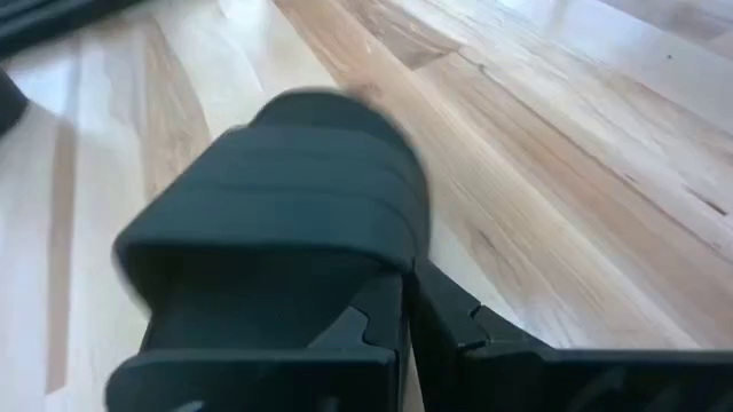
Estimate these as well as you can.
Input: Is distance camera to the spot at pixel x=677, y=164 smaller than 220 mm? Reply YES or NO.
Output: YES
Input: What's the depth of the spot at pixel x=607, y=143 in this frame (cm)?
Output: 17.6 cm
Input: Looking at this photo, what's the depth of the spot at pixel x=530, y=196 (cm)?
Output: 16.8 cm
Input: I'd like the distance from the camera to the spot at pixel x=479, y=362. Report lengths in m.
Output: 0.053 m
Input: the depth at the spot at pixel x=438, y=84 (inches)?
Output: 9.0 in
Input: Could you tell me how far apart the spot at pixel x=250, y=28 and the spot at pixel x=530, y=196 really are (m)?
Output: 0.283 m
